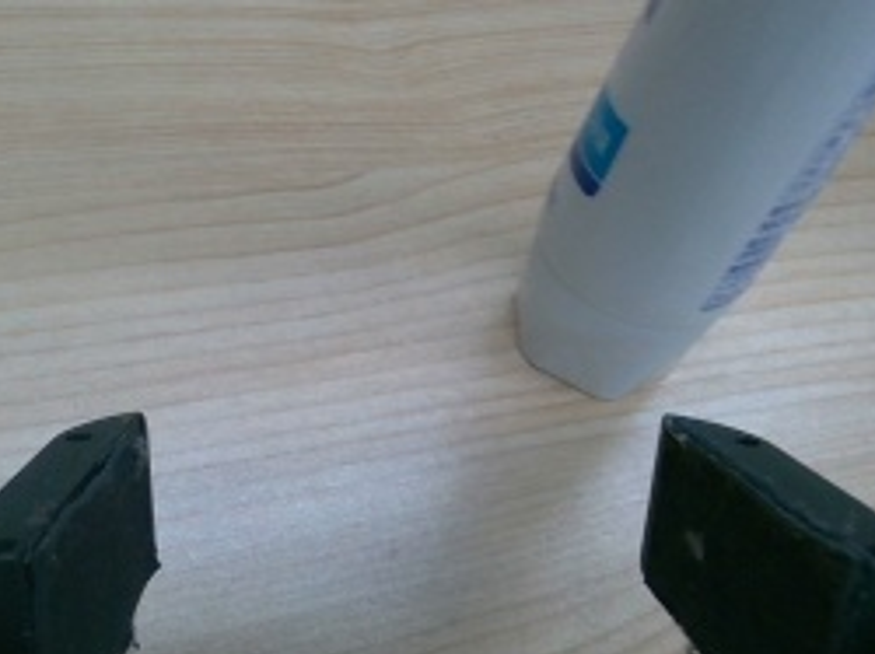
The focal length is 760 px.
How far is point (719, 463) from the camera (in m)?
0.083
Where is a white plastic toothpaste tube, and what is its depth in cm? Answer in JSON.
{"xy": [747, 78], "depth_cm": 9.6}
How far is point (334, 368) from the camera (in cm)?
15.3
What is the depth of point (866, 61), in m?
0.089
